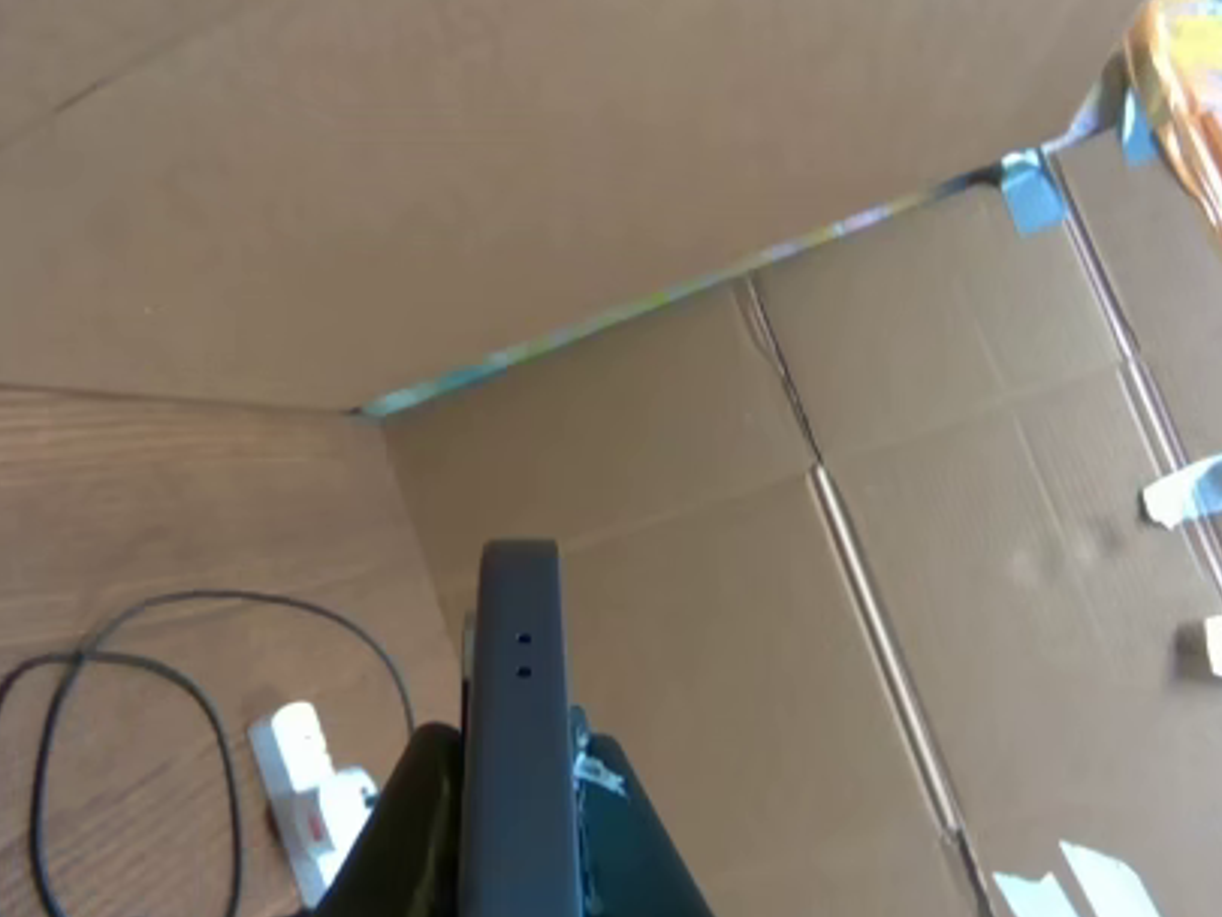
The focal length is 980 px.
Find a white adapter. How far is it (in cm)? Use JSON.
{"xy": [321, 797], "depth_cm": 69.2}
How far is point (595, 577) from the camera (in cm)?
106.6
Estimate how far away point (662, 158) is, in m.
0.653
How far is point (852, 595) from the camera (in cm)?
98.9
